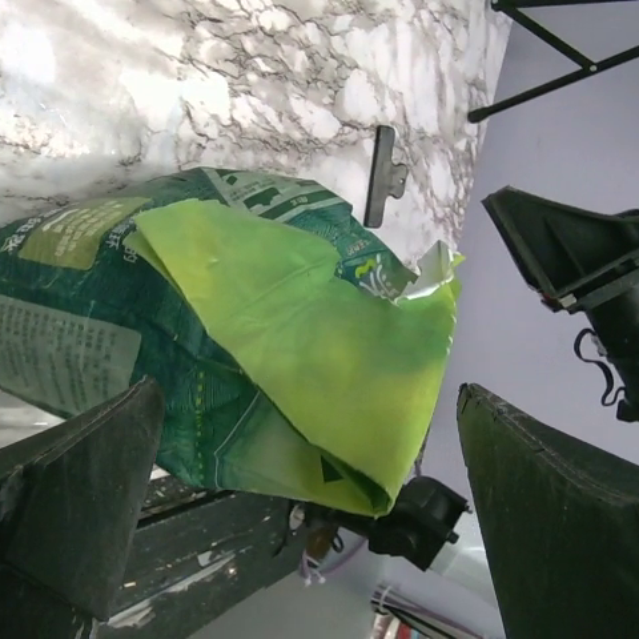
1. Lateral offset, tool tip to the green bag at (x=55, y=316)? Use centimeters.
Left: 9.8 centimeters
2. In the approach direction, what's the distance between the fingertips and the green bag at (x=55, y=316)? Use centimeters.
Approximately 4.8 centimeters
